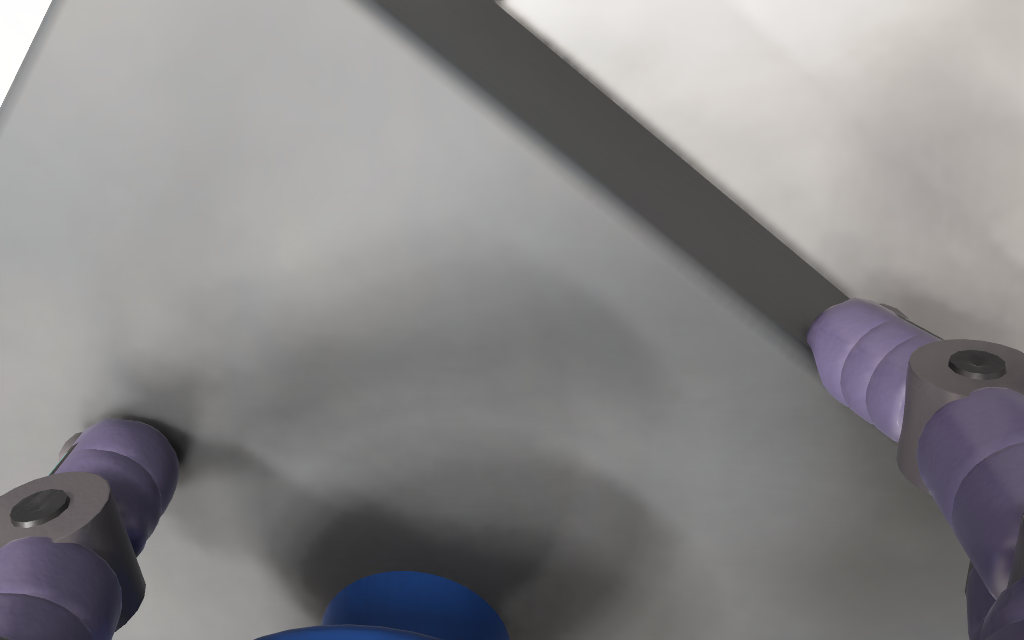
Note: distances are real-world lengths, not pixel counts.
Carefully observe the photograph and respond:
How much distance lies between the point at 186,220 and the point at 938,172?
0.10 meters

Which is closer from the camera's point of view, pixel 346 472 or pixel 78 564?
pixel 78 564

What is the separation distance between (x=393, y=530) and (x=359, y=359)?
23mm

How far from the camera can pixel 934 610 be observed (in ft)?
0.32

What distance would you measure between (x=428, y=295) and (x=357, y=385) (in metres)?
0.01

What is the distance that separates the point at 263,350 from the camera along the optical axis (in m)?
0.09

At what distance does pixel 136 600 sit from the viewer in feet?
0.27

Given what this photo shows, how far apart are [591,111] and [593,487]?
0.144ft

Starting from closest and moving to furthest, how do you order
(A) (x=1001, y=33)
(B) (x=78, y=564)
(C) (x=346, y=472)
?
(B) (x=78, y=564)
(C) (x=346, y=472)
(A) (x=1001, y=33)

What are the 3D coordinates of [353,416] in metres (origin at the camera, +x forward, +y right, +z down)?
(0.094, -0.017, 0.010)

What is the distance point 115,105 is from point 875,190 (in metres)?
0.10

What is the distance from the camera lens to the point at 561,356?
0.289 feet

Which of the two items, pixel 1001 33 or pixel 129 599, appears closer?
pixel 129 599

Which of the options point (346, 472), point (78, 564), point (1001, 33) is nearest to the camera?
point (78, 564)

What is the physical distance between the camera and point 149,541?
10.4 centimetres

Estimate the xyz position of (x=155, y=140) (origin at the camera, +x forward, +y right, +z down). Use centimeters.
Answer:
(8.1, -3.4, -1.7)

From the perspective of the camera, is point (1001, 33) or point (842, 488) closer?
point (842, 488)

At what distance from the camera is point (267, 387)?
9.3cm

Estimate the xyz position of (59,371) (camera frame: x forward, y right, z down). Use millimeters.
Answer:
(94, -49, 6)

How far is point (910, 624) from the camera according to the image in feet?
0.33

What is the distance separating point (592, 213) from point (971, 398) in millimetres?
36

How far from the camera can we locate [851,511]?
0.307 feet

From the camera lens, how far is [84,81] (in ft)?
0.26
